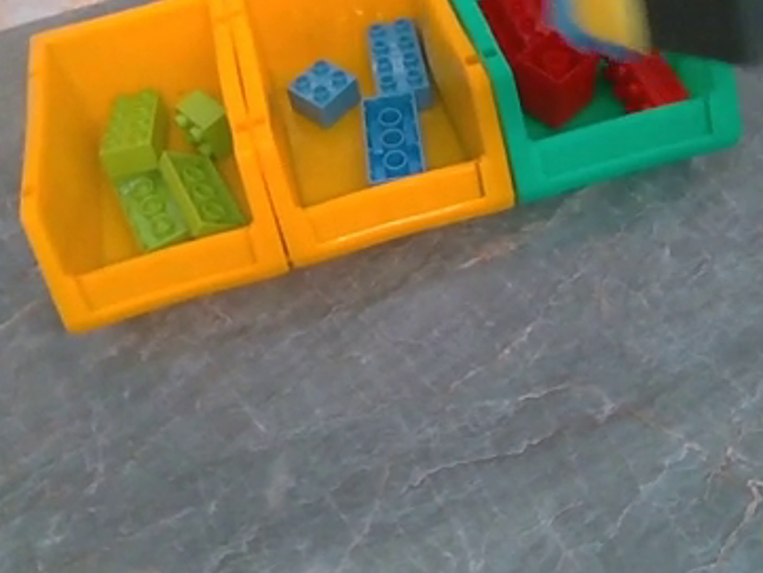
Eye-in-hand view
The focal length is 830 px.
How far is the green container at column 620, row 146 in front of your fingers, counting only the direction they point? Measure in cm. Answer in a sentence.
The along-axis distance from the fingertips to the green container at column 620, row 146 works out to 32.3 centimetres.
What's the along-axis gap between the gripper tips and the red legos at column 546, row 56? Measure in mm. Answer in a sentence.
Only counting the approach direction, the red legos at column 546, row 56 is forward of the fingertip plane by 385 millimetres.
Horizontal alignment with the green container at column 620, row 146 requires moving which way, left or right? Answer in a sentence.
With respect to the fingers, the green container at column 620, row 146 is located on the right.
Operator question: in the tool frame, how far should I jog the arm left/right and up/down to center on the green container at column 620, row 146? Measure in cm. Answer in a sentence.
The in-plane displacement from the gripper axis to the green container at column 620, row 146 amounts to 13.5 centimetres to the right and 9.6 centimetres down.
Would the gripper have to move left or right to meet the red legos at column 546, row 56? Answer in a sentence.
Measured against the claw, the red legos at column 546, row 56 lies right.
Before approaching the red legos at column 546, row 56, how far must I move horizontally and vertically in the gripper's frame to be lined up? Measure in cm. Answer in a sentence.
Aligning the claw with the red legos at column 546, row 56 in gripper coordinates takes 10.6 centimetres to the right and 6.7 centimetres down.
